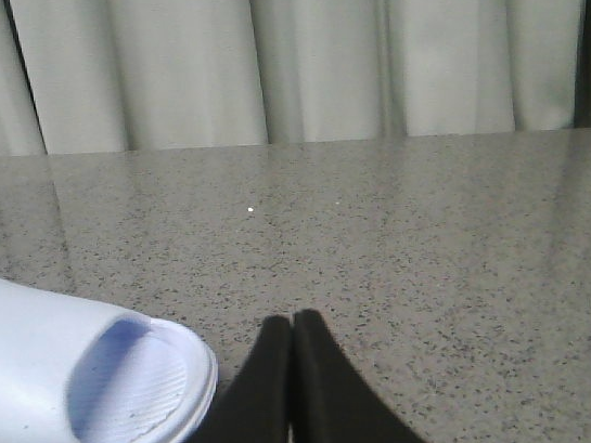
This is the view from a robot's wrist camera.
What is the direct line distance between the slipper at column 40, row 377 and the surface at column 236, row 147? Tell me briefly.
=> Around 454 mm, point to point.
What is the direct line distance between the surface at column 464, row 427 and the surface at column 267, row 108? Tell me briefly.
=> Around 479 mm, point to point.
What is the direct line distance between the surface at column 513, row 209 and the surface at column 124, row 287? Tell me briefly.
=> Around 292 mm, point to point.
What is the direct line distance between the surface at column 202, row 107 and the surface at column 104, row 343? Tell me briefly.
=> Around 440 mm, point to point.
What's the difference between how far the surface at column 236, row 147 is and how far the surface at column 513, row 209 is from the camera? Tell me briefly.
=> That's about 209 mm.
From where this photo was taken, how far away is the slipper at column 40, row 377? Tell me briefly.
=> The camera is 193 mm from the slipper at column 40, row 377.
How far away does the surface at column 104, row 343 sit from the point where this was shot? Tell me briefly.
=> It's about 224 mm away.
